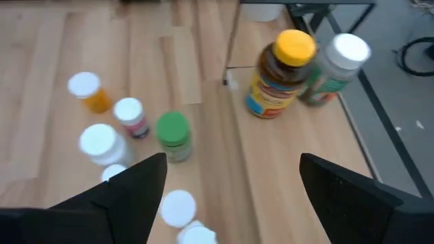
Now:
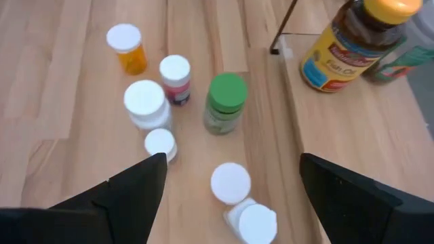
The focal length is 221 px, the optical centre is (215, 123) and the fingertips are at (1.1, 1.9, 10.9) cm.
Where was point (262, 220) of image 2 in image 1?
[201, 240]
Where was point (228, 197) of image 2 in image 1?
[175, 221]
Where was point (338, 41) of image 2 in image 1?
[261, 79]
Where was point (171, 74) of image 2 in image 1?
[124, 115]
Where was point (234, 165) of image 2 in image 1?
[181, 192]
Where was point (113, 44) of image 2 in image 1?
[74, 91]
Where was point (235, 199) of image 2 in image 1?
[182, 223]
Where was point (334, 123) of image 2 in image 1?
[275, 144]
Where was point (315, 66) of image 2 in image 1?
[252, 97]
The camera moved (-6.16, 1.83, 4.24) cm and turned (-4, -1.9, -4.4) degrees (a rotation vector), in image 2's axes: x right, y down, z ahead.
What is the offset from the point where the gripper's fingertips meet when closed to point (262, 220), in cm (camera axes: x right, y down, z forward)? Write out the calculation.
Same point in image 1: (201, 240)
Lens distortion: small
With the camera's turn undone = (201, 240) rotated by (4, 1.9, 4.4) degrees = (201, 220)
Parallax in x = 201 - 262 = -61 px
Pixels from centre = 201 - 215 = -14 px
Depth = (focal length * move right - pixels from centre * move ahead) / parallax = (221 * (-6.16) - (-14) * 4.24) / (-61) = (-1361.36 - (-59.36)) / (-61) = -1302 / (-61) = 21.3 cm
Right of the camera = (x - centre x) * depth / focal length = (262 - 215) * 21.3 / 221 = 4.5 cm
Down from the camera = (y - centre y) * depth / focal length = (220 - 123) * 21.3 / 221 = 9.3 cm
From the fingertips = (right, down, depth) - fingertips = (4.5, 9.3, 21.3) - (1.1, 1.9, 10.9) = (3.4, 7.4, 10.4) cm
Between the fingers? no
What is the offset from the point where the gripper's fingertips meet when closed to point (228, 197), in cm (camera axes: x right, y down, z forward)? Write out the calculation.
Same point in image 1: (175, 221)
Lens distortion: small
With the camera's turn undone = (175, 221) rotated by (4, 1.9, 4.4) degrees = (177, 200)
Parallax in x = 177 - 228 = -51 px
Pixels from centre = 177 - 215 = -38 px
Depth = (focal length * move right - pixels from centre * move ahead) / parallax = (221 * (-6.16) - (-38) * 4.24) / (-51) = (-1361.36 - (-161.12)) / (-51) = -1200.24 / (-51) = 23.5 cm
Right of the camera = (x - centre x) * depth / focal length = (228 - 215) * 23.5 / 221 = 1.4 cm
Down from the camera = (y - centre y) * depth / focal length = (197 - 123) * 23.5 / 221 = 7.9 cm
From the fingertips = (right, down, depth) - fingertips = (1.4, 7.9, 23.5) - (1.1, 1.9, 10.9) = (0.3, 6.0, 12.6) cm
Between the fingers? no
